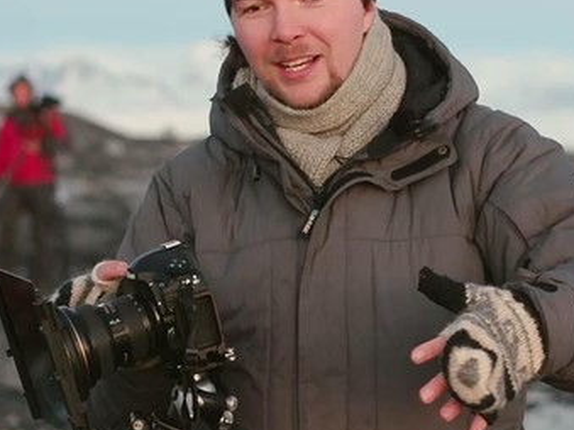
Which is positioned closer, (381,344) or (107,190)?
(381,344)

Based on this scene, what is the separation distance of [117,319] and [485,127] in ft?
2.29

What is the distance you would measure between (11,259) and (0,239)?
19cm

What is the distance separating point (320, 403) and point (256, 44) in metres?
0.61

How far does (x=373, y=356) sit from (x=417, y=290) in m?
0.13

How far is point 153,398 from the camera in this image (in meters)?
3.06

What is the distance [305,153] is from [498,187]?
1.10 ft

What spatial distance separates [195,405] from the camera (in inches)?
114

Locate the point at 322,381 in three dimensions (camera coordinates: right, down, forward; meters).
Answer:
(0.06, 0.27, 2.91)

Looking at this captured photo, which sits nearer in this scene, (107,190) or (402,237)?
(402,237)

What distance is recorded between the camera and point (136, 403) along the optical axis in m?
3.07

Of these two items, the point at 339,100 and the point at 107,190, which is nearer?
the point at 339,100

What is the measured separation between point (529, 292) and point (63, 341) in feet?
2.39

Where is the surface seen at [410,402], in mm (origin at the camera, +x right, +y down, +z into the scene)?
(201, 304, 2892)

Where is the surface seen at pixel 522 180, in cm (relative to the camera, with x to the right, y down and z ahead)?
(39, -6, 292)

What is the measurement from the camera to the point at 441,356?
251cm

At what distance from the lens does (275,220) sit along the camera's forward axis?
300 centimetres

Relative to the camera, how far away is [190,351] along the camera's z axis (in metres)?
2.87

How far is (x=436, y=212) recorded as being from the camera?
293cm

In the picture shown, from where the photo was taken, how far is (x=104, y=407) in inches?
122

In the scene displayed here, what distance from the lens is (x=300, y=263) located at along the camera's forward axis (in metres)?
2.95
